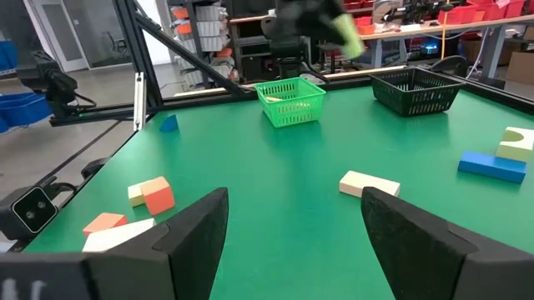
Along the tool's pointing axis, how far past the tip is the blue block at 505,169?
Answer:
Approx. 18.4 centimeters
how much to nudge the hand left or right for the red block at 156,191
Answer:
13.8 centimeters to the left
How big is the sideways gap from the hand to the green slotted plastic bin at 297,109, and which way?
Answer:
4.2 centimeters to the right
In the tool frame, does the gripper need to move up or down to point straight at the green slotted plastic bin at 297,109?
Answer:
Down
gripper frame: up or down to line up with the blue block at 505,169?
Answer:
Down
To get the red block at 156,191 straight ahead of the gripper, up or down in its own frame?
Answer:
Down
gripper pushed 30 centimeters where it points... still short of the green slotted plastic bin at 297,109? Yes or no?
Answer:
Yes
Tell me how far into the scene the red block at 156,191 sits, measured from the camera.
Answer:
Approx. 31.0 centimeters
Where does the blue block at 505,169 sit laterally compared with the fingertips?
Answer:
25.8 centimeters to the right
